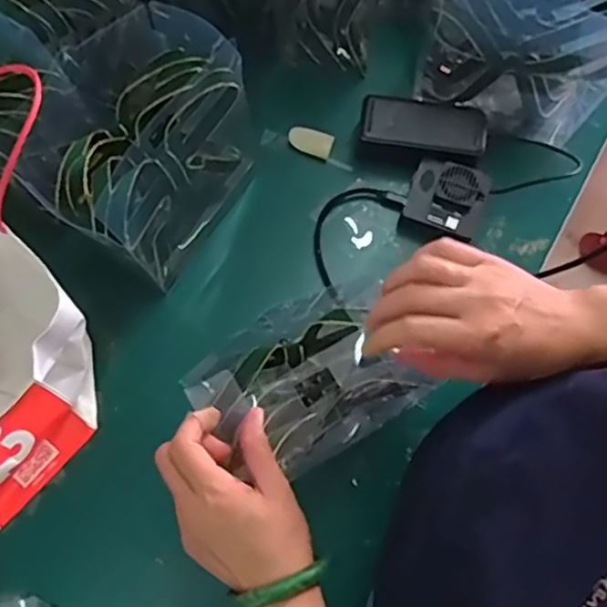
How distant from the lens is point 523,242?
0.690 m

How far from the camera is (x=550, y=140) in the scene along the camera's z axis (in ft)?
2.265

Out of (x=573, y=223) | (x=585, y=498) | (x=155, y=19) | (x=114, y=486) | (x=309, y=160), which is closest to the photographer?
(x=585, y=498)

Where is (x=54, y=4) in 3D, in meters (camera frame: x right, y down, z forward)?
(-0.222, -0.266, 0.577)

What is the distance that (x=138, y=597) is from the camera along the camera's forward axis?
0.626 metres

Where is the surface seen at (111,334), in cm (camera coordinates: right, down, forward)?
(-19.6, 3.2, 66.5)

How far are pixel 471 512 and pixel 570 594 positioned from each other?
0.134 m

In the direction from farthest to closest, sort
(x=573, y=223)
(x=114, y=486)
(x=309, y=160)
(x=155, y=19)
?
1. (x=573, y=223)
2. (x=309, y=160)
3. (x=114, y=486)
4. (x=155, y=19)

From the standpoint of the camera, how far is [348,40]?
72.3cm

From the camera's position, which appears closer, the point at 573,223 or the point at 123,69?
the point at 123,69

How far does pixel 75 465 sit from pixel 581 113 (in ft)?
2.119

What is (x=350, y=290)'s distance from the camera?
0.668m

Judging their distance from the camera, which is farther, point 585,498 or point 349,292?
point 349,292

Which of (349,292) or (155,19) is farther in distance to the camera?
(349,292)

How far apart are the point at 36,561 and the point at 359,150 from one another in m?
0.531

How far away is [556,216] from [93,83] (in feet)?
1.682

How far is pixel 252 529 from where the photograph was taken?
420 mm

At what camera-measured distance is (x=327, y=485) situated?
24.80 inches

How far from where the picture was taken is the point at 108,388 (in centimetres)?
65.3

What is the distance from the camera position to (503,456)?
1.267 feet

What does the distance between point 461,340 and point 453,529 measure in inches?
4.59

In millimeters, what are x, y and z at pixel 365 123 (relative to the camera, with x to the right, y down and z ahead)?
(64, -186, 669)

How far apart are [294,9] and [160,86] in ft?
0.780
